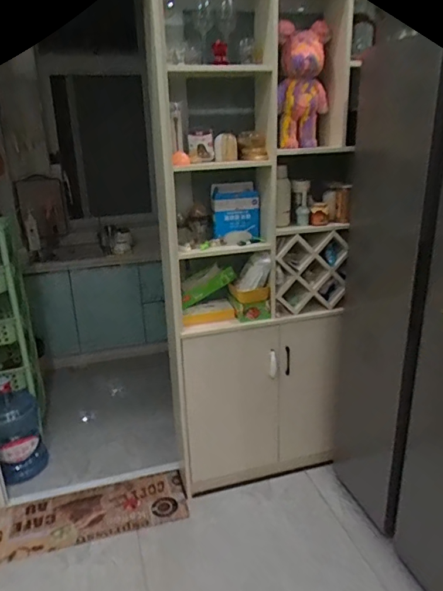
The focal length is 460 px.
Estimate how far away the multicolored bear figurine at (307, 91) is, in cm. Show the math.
Endpoints: (315, 21), (312, 147)
Actual span ~ 40.3 cm
Apparent span = sqrt((315 - 312)**2 + (147 - 21)**2) = 126 px
Distance from the camera = focal length * actual span / apparent span = 460 * 40.3 / 126 = 147.1 cm
